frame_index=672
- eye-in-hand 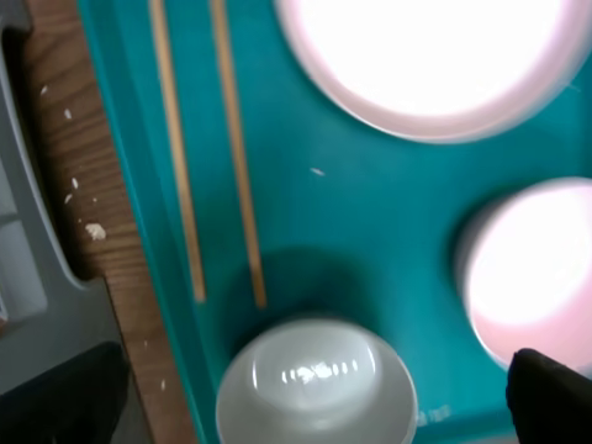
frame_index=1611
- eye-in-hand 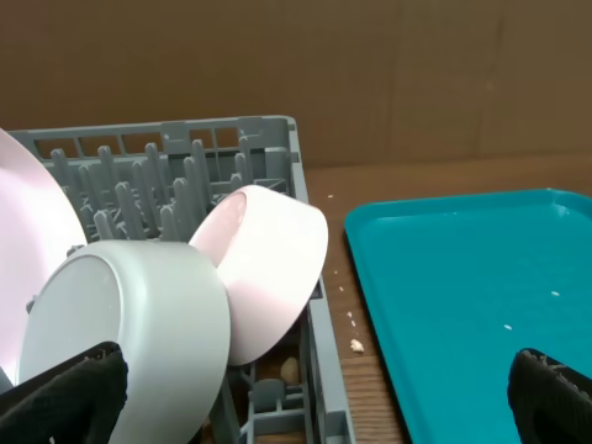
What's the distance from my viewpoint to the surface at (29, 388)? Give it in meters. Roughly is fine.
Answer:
From the lens, the surface at (29, 388) is about 0.07 m away.
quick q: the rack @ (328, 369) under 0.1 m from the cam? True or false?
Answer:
false
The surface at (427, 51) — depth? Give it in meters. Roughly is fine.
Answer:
Relative to the camera, the surface at (427, 51) sits at a depth of 0.54 m.
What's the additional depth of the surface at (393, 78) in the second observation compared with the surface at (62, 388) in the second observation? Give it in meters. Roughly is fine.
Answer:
The depth gap between the surface at (62, 388) in the second observation and the farther surface at (393, 78) in the second observation is 0.48 m.
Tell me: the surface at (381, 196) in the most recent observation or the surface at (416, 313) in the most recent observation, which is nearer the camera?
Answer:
Between the surface at (381, 196) in the most recent observation and the surface at (416, 313) in the most recent observation, the lens is nearest to the surface at (416, 313) in the most recent observation.
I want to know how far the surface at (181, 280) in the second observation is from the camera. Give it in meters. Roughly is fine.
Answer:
The surface at (181, 280) in the second observation appears at a camera distance of 0.20 m.
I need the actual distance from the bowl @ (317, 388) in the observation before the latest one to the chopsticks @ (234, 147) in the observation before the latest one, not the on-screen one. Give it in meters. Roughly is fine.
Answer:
Straight-line distance, the bowl @ (317, 388) in the observation before the latest one to the chopsticks @ (234, 147) in the observation before the latest one: 0.18 m.
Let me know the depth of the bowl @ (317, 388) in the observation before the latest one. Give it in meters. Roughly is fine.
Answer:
The bowl @ (317, 388) in the observation before the latest one is at a depth of 0.28 m.
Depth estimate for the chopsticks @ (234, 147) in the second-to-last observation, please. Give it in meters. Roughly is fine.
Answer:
The range from the camera to the chopsticks @ (234, 147) in the second-to-last observation is 0.25 m.
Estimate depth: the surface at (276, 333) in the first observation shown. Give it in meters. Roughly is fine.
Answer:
The surface at (276, 333) in the first observation shown has a depth from the camera of 0.26 m.
